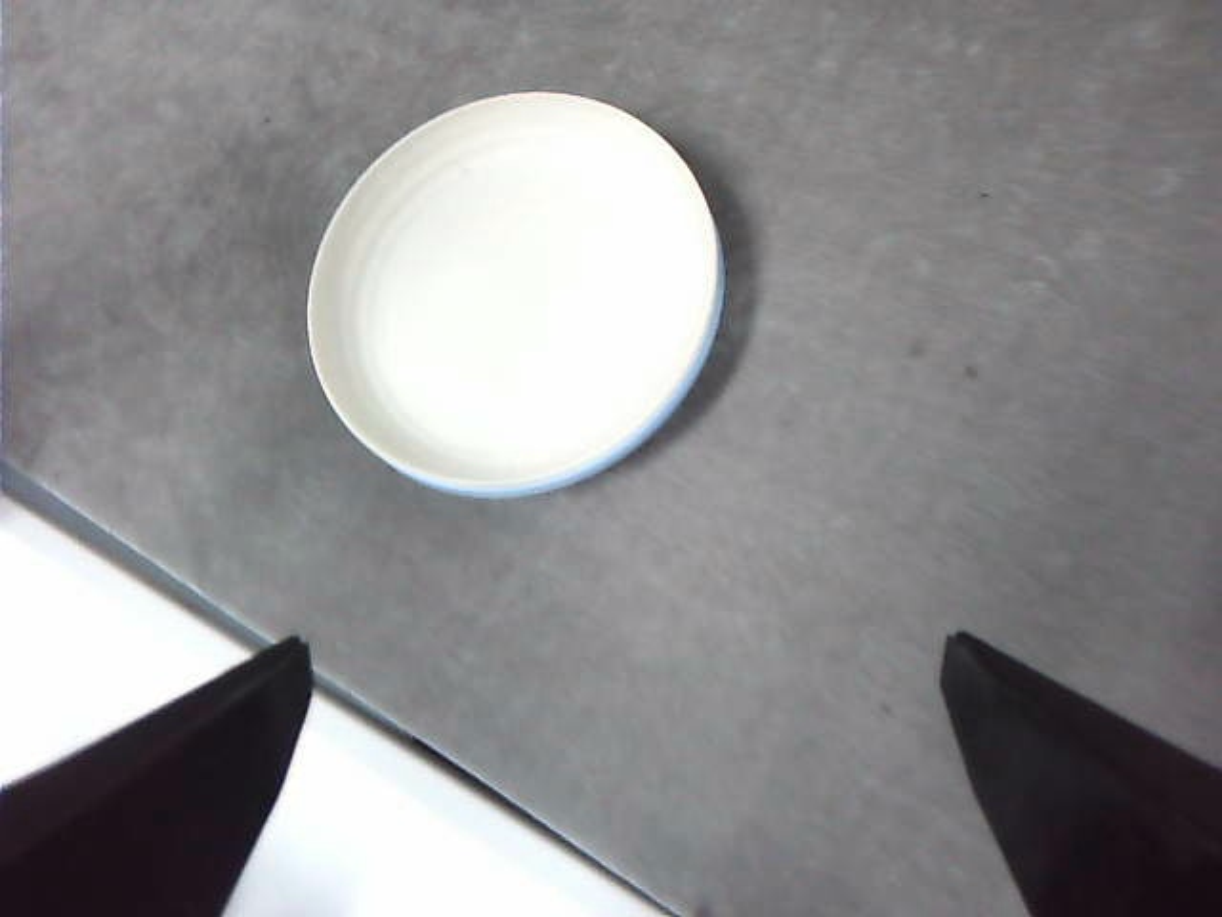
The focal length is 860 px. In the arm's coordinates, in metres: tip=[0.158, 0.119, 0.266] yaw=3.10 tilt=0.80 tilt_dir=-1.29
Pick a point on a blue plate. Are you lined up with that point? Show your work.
Blue plate: pixel (684, 381)
Going straight down, the gripper lands at: (813, 753)
Offset right in the picture ≈ -0.041 m
Offset up in the picture ≈ 0.153 m
Picture right, in the arm's axes = (cos(yaw), sin(yaw)) = (cos(3.10), sin(3.10)) = (-0.999, 0.042)
Picture up, in the arm's axes = (-sin(yaw), cos(yaw)) = (-0.042, -0.999)
Move = offset right × picture right + offset up × picture up = -0.041 × (-0.999, 0.042) + 0.153 × (-0.042, -0.999) = (0.035, -0.155) m
Target = tip + move = (0.158, 0.119) + (0.035, -0.155) = (0.193, -0.036) m
Length of the move = √(0.035² + (-0.155)²) = 0.159 m
Lined up (within 0.02 m)? 0.159 ≥ 0.02, so no
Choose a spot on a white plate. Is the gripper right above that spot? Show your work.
White plate: pixel (510, 283)
Going straight down, the gripper lands at: (813, 753)
Offset right in the picture ≈ -0.131 m
Offset up in the picture ≈ 0.223 m
Picture right, in the arm's axes = (cos(yaw), sin(yaw)) = (cos(3.10), sin(3.10)) = (-0.999, 0.042)
Picture up, in the arm's axes = (-sin(yaw), cos(yaw)) = (-0.042, -0.999)
Move = offset right × picture right + offset up × picture up = -0.131 × (-0.999, 0.042) + 0.223 × (-0.042, -0.999) = (0.122, -0.228) m
Target = tip + move = (0.158, 0.119) + (0.122, -0.228) = (0.280, -0.109) m
Length of the move = √(0.122² + (-0.228)²) = 0.259 m
Lined up (within 0.02 m)? 0.259 ≥ 0.02, so no
